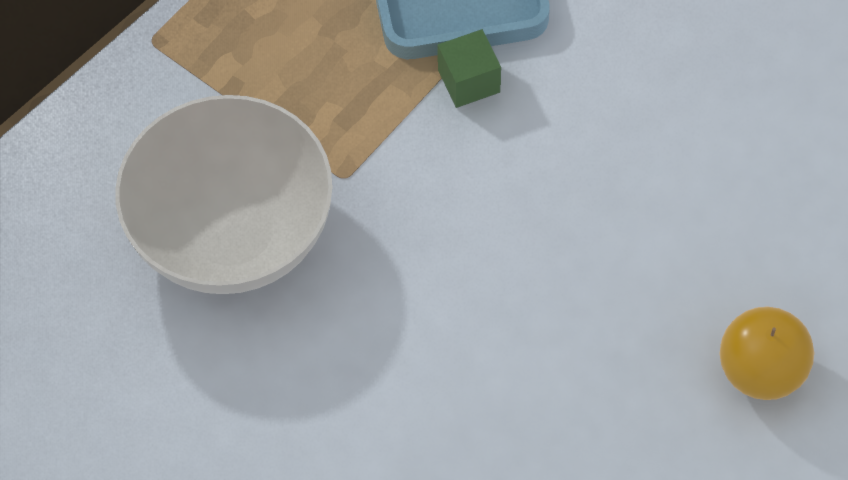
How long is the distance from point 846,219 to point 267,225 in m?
0.443

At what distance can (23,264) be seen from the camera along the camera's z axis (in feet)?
5.509

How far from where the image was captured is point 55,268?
1.677 m

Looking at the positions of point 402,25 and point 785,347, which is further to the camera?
point 402,25

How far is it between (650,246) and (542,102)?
5.94 inches

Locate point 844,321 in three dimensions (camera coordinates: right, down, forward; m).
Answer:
(0.314, 0.061, 1.648)

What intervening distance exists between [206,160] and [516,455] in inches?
13.17

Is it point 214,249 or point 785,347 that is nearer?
point 785,347

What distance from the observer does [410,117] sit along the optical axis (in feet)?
5.691

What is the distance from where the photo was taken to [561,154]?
5.635ft

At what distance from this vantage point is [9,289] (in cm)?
166.9

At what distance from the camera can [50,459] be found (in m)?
1.605

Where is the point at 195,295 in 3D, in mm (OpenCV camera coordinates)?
(-173, 42, 1665)

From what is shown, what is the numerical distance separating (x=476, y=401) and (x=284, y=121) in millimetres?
257

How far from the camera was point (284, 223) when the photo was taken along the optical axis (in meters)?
1.685

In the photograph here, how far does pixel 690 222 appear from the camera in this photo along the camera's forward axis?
1.688 m

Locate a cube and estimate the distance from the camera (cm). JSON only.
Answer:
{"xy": [469, 68], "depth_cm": 170.8}

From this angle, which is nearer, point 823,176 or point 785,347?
point 785,347
